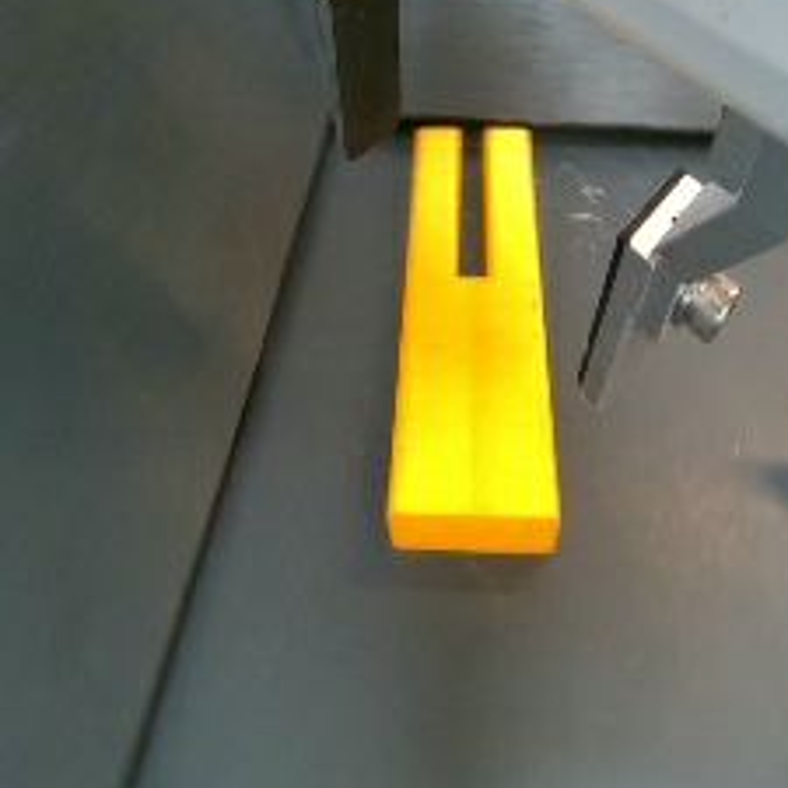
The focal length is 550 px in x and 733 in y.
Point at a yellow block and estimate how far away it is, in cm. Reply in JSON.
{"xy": [474, 471], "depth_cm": 17.3}
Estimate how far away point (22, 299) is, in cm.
15.5
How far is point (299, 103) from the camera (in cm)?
26.9
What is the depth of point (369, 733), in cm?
15.6
